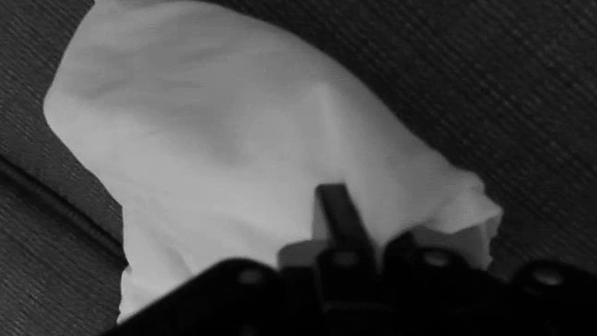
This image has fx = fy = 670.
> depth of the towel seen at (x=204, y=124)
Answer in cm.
18.3 cm
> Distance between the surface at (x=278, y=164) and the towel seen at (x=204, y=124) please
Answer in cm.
2.4 cm
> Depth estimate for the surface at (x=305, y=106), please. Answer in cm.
17.7 cm
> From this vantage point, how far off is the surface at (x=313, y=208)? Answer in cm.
16.6 cm
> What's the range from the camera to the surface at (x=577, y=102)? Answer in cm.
31.5 cm
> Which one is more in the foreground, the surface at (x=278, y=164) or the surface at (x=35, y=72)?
The surface at (x=278, y=164)
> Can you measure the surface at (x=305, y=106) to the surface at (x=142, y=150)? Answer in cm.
4.8 cm
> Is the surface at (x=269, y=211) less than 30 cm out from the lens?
Yes
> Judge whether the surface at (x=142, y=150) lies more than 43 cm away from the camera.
No
